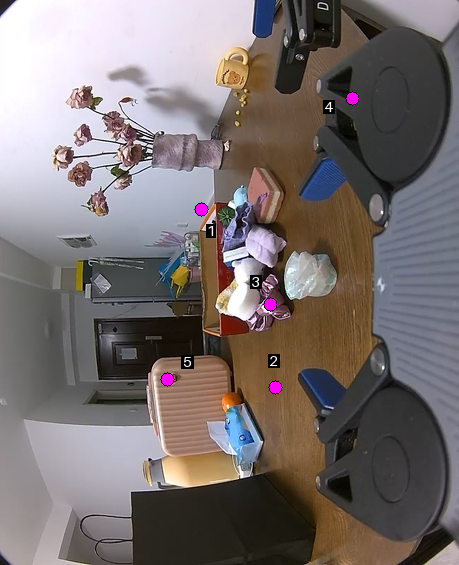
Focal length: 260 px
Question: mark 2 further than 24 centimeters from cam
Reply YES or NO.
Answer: YES

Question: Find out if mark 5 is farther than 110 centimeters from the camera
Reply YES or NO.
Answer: NO

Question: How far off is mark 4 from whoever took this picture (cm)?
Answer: Relative to the camera, mark 4 sits at a depth of 6.0 centimeters.

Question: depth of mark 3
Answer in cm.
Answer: From the viewpoint of this photo, mark 3 is 41.8 centimeters away.

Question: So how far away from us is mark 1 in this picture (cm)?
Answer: From the lens, mark 1 is about 187.6 centimeters away.

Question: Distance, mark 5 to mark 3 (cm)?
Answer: Measured in 3D, the distance from mark 5 to mark 3 is 43.8 centimeters.

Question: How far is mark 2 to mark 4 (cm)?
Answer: The actual distance between mark 2 and mark 4 is close to 50.4 centimeters.

